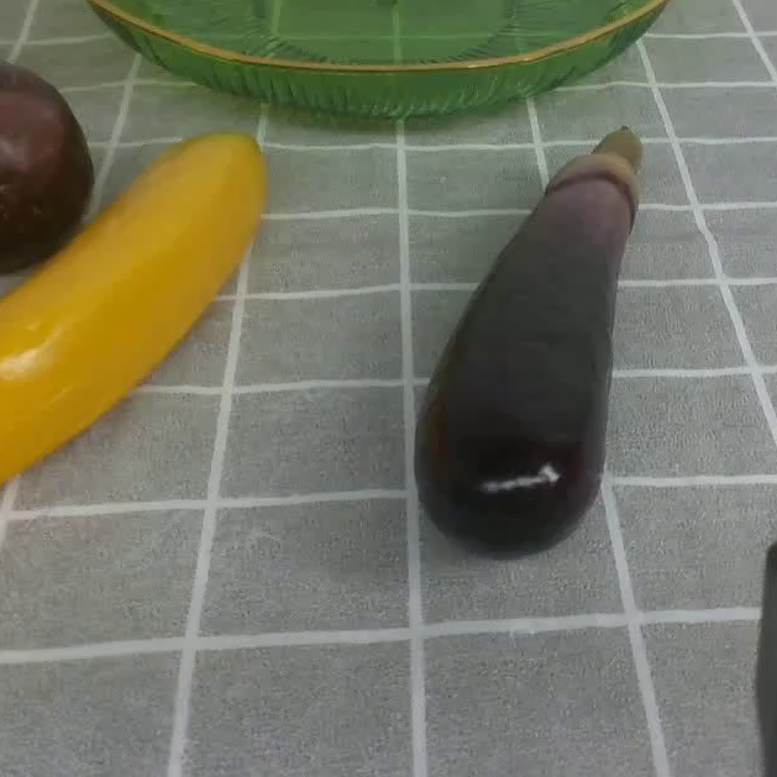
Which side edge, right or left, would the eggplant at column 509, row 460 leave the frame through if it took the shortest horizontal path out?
Right
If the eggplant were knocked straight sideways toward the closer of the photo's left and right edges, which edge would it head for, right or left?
Right
